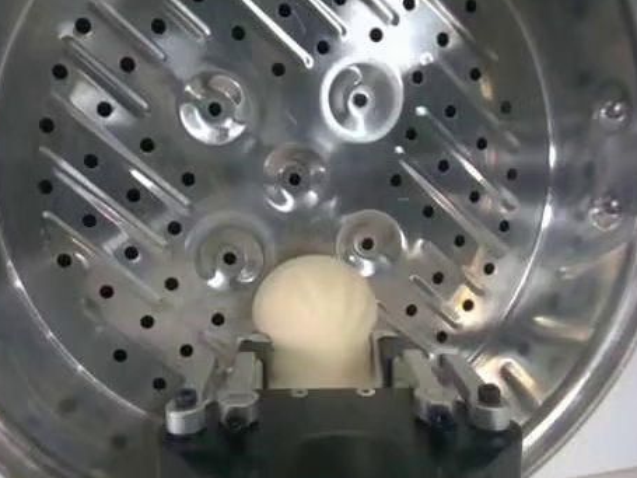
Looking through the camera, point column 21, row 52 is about 198 millimetres away.
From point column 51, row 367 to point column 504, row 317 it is 229 millimetres.
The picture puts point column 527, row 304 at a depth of 246 millimetres.
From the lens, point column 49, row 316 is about 219 millimetres away.
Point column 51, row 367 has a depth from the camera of 209 millimetres.
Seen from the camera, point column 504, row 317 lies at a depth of 255 millimetres.
